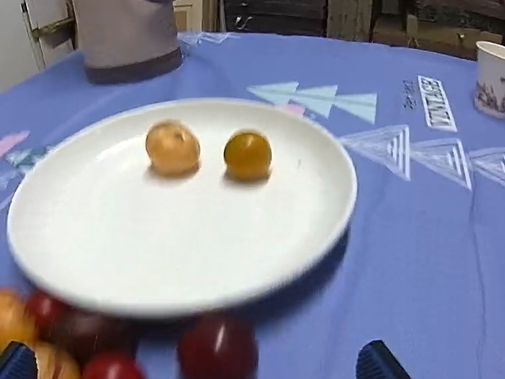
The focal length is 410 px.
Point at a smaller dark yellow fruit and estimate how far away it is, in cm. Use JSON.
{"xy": [247, 156], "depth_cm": 30.7}
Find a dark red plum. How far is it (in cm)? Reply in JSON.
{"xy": [219, 356], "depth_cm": 18.1}
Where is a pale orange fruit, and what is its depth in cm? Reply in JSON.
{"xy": [174, 147], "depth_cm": 33.0}
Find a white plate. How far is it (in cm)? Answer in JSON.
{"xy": [135, 249], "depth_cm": 28.3}
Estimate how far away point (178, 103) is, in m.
0.393
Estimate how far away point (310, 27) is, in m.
1.324
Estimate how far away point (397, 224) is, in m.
0.281
